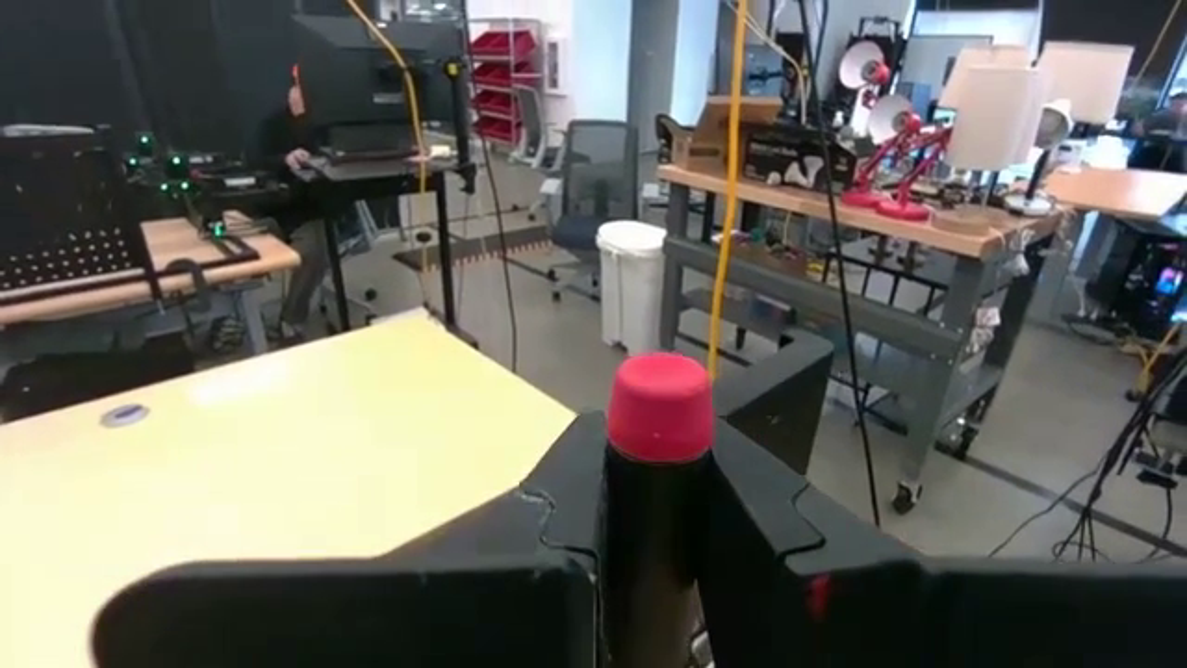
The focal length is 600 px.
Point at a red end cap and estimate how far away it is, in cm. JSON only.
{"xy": [661, 403], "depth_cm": 8.3}
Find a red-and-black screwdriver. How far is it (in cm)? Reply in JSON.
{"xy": [661, 472], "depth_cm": 8.4}
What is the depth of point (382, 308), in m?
3.425
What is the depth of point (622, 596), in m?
0.092
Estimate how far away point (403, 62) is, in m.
2.256
